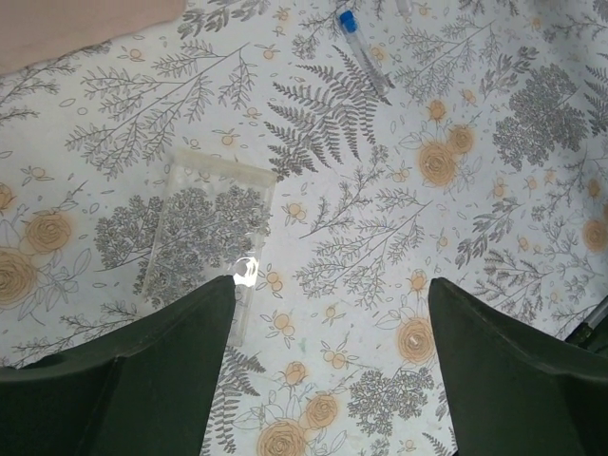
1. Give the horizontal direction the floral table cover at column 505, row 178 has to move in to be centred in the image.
left
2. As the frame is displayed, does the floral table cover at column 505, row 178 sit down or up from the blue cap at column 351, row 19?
down
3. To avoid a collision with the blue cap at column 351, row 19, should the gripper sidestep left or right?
left
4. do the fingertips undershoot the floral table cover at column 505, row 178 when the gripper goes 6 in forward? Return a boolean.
true
